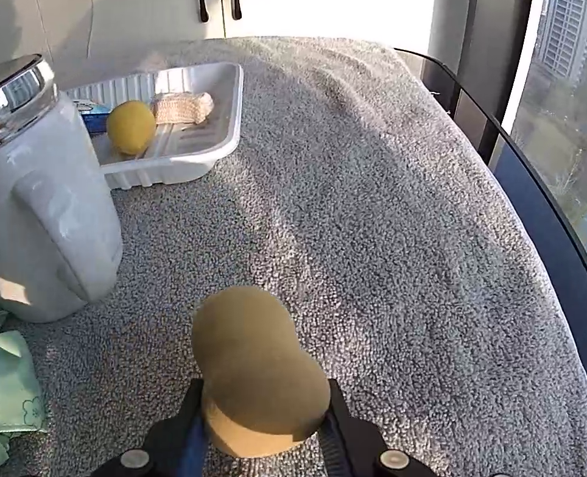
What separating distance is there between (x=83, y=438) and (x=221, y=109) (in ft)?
0.933

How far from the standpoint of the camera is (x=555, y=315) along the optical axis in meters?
0.171

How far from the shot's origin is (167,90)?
0.351 metres

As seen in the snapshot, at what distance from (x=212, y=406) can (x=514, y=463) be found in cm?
12.8

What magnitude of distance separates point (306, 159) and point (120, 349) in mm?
178

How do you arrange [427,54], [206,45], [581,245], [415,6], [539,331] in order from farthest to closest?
[427,54] → [415,6] → [206,45] → [581,245] → [539,331]

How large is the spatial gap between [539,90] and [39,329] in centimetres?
83.8

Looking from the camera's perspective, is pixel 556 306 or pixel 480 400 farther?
pixel 556 306

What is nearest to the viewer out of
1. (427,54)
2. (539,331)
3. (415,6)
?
(539,331)

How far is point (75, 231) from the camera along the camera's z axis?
0.374 ft

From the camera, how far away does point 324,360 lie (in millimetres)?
151

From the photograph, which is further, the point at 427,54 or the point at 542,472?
the point at 427,54

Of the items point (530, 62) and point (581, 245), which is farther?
point (530, 62)

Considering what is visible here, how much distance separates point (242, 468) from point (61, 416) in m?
0.084

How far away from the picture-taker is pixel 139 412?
0.131 m

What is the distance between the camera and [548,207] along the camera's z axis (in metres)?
0.255

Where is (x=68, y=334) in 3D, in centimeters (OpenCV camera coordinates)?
(-11.0, 4.4, 15.5)

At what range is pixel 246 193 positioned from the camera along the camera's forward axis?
0.771ft

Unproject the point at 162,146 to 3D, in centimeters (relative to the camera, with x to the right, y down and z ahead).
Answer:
(-10.2, -7.6, 27.8)

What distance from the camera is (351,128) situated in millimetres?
301

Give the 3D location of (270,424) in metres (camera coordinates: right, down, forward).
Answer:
(-0.005, 0.048, 0.089)

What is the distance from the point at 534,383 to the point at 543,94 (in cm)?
70.1

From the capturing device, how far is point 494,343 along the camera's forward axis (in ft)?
0.523
